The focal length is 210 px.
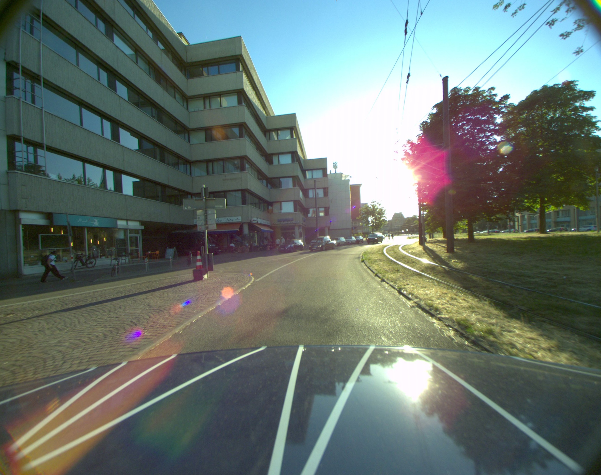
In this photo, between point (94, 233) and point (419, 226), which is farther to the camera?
point (419, 226)

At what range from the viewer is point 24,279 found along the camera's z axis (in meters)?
11.3

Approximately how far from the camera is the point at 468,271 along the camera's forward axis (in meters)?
8.69

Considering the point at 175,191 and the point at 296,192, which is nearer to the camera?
the point at 175,191

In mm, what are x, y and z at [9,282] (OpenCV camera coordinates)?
(-15007, 2189, 10841)

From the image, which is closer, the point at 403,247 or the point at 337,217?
the point at 403,247

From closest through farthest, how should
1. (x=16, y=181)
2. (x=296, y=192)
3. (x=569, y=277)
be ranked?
(x=569, y=277)
(x=16, y=181)
(x=296, y=192)

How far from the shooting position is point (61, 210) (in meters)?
12.8

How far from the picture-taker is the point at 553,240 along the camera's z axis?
14.9 m

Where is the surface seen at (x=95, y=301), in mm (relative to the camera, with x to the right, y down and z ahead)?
(-6410, 1905, 6563)

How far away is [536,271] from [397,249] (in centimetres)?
1430

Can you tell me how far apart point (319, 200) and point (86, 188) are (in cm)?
3382

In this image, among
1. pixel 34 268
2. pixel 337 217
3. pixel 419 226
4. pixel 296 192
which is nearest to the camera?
pixel 34 268

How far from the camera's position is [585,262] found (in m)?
7.43

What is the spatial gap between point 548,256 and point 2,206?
86.7 feet

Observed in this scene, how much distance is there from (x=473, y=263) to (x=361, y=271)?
5190 millimetres

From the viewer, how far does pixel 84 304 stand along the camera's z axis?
6.16m

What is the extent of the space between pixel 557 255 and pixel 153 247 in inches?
1362

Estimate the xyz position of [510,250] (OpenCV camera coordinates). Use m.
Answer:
(11.84, 0.60, 11.96)

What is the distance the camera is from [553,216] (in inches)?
2757

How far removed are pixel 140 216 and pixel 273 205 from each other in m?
19.3

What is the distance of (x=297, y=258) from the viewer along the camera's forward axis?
17.5m

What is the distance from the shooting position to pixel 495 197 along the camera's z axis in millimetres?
17169
